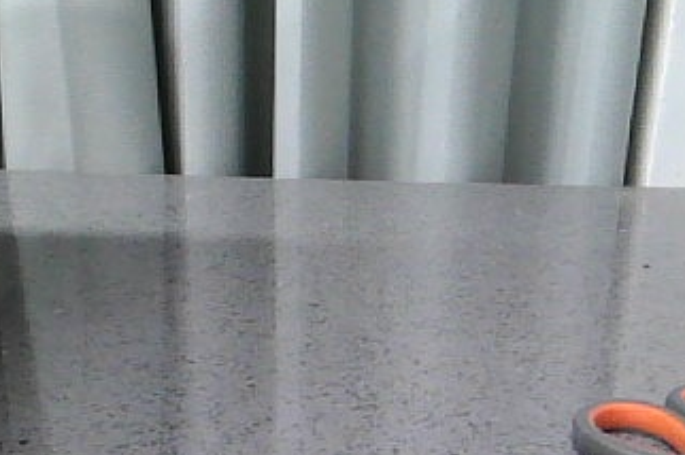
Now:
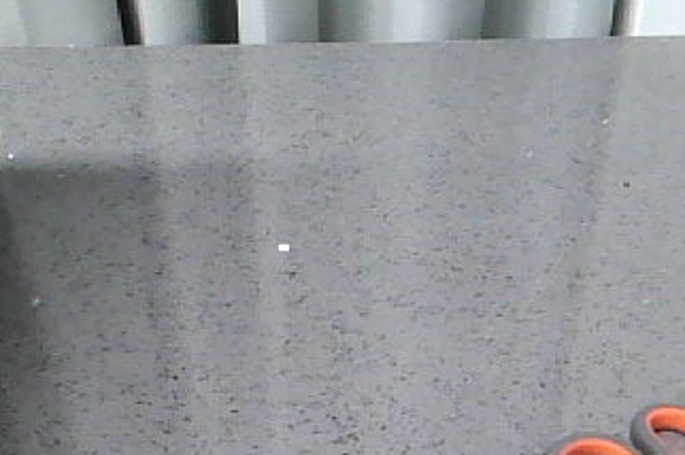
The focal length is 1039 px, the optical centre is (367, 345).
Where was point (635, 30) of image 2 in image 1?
[646, 182]
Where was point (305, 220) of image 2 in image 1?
[330, 274]
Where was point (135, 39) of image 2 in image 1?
[176, 172]
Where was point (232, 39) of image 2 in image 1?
[267, 175]
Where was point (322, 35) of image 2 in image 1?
[351, 176]
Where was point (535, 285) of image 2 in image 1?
[559, 321]
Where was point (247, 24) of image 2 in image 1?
[282, 166]
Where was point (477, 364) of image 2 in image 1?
[502, 367]
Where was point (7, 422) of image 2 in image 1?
[16, 381]
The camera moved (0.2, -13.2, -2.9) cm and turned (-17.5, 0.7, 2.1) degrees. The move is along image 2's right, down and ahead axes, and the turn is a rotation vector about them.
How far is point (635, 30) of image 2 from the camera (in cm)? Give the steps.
Match in image 1: (646, 182)
Lens distortion: small
With the camera's turn undone = (646, 182) rotated by (17.5, -0.7, -2.1) degrees = (648, -181)
Shift in y = -181 − 30 = -211 px
Pixels from centre = -181 − 345 = -526 px
Depth = (focal length × move down − pixels from centre × move ahead) / shift = (1039 × (-13.2) − (-526) × (-2.9)) / (-211) = (-13714.8 − 1525.4) / (-211) = -15240.2 / (-211) = 72.2 cm
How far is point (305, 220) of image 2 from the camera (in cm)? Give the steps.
Match in image 1: (330, 274)
Lens distortion: small
With the camera's turn undone = (330, 274) rotated by (17.5, -0.7, -2.1) degrees = (305, -61)
Shift in y = -61 − 220 = -281 px
Pixels from centre = -61 − 345 = -406 px
Depth = (focal length × move down − pixels from centre × move ahead) / shift = (1039 × (-13.2) − (-406) × (-2.9)) / (-281) = (-13714.8 − 1177.4) / (-281) = -14892.2 / (-281) = 53.0 cm
